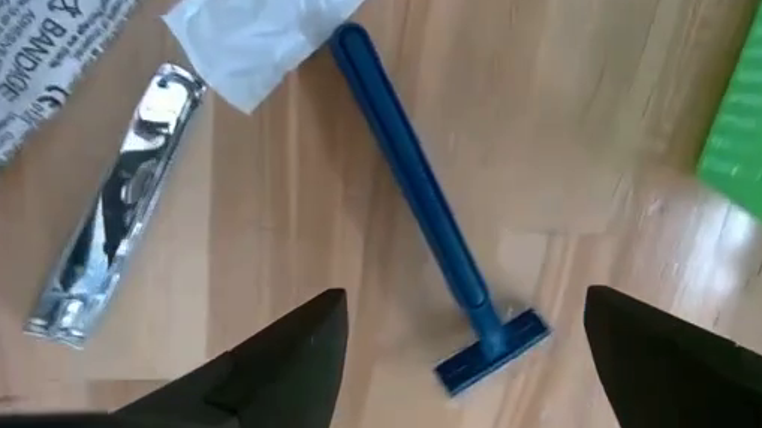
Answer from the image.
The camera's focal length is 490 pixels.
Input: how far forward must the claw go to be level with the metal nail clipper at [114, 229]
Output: About 0.020 m, forward only.
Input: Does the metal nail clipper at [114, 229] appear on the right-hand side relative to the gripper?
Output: no
